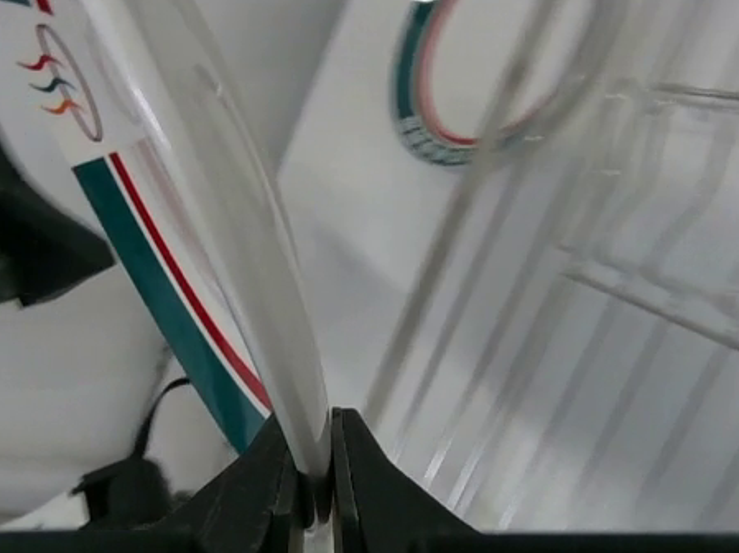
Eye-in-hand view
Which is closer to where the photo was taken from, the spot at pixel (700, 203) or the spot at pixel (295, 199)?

spot at pixel (700, 203)

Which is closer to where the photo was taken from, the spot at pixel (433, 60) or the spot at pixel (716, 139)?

spot at pixel (716, 139)

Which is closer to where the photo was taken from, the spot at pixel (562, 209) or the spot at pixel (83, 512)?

spot at pixel (562, 209)

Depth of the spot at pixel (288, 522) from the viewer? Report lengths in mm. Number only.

86

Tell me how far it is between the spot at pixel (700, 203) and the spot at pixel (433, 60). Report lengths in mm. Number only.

269

